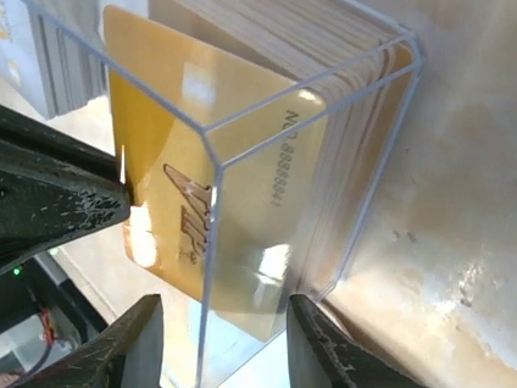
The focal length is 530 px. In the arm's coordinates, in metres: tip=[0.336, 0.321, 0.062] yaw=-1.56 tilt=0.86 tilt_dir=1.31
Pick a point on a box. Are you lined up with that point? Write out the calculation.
Box: at (254, 71)
Spot straight below the gripper: (324, 238)
Offset right in the picture: about 0.008 m, after correcting for the viewing angle (in raw pixels, the point is left of the landing spot)
Offset up in the picture: about 0.070 m
Picture right, in the arm's axes = (cos(yaw), sin(yaw)) = (cos(-1.56), sin(-1.56)) = (0.011, -1.000)
Picture up, in the arm's axes = (-sin(yaw), cos(yaw)) = (1.000, 0.011)
Move = offset right * picture right + offset up * picture up = 0.008 * (0.011, -1.000) + 0.070 * (1.000, 0.011) = (0.070, -0.007) m
Target = tip + move = (0.336, 0.321) + (0.070, -0.007) = (0.406, 0.314) m
Distance to move = sqrt(0.070^2 + (-0.007)^2) = 0.070 m
Lined up (within 0.02 m)? 0.070 >= 0.02, so no
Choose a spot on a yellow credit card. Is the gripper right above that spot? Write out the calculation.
Yellow credit card: at (206, 81)
Spot straight below the gripper: (324, 238)
Offset right in the picture: about 0.000 m
Offset up in the picture: about 0.066 m
Picture right, in the arm's axes = (cos(yaw), sin(yaw)) = (cos(-1.56), sin(-1.56)) = (0.011, -1.000)
Picture up, in the arm's axes = (-sin(yaw), cos(yaw)) = (1.000, 0.011)
Move = offset right * picture right + offset up * picture up = 0.000 * (0.011, -1.000) + 0.066 * (1.000, 0.011) = (0.066, 0.001) m
Target = tip + move = (0.336, 0.321) + (0.066, 0.001) = (0.402, 0.322) m
Distance to move = sqrt(0.066^2 + 0.001^2) = 0.066 m
Lined up (within 0.02 m)? 0.066 >= 0.02, so no
